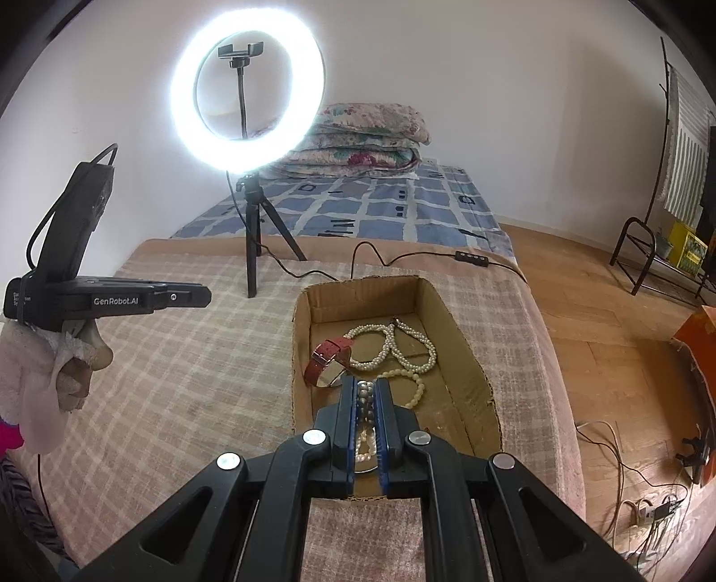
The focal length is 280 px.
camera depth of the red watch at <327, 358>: 271 millimetres.
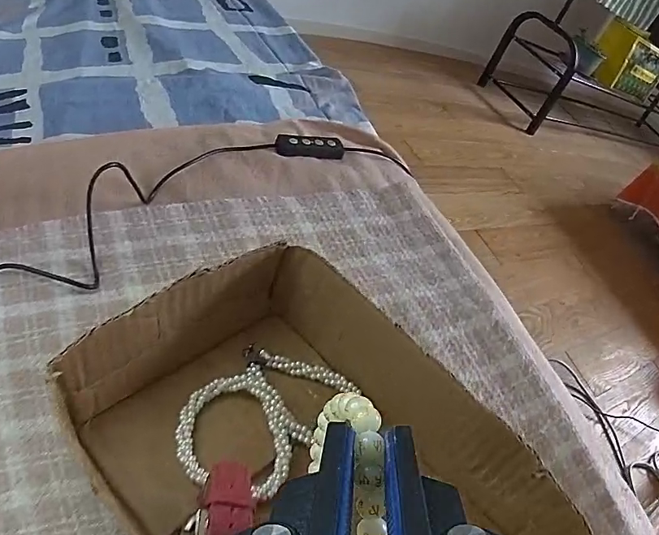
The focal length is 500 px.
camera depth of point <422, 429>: 283 millimetres.
